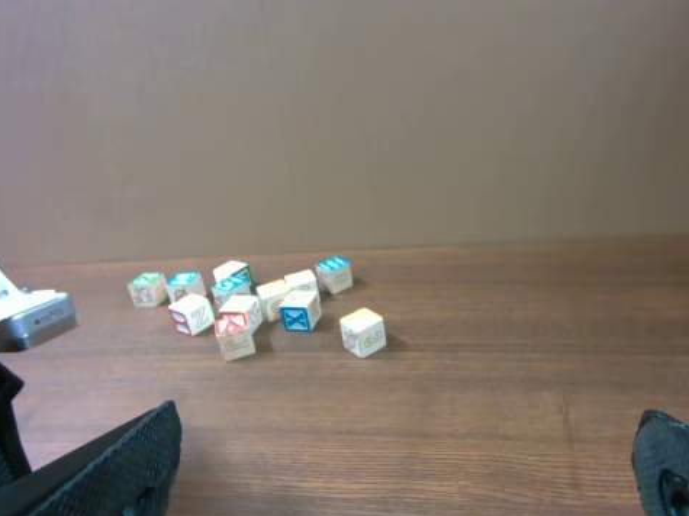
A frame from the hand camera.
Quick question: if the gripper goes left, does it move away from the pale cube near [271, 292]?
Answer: nope
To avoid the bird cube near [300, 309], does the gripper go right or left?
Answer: right
